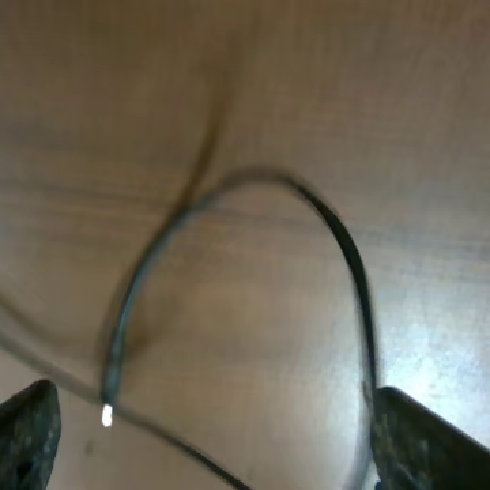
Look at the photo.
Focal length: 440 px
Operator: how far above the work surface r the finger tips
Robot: ~11.0 cm.
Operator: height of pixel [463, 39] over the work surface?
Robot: ~0.0 cm.
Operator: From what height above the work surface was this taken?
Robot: ~18.5 cm.
